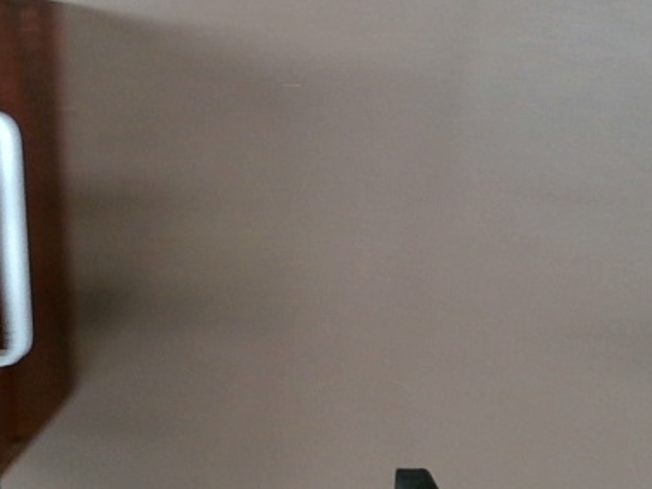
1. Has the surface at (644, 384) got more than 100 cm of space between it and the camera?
No
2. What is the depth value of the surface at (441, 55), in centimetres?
51.6
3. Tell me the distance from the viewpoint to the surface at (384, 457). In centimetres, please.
60.4
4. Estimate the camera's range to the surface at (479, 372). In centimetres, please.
58.0
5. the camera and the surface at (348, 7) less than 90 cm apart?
Yes
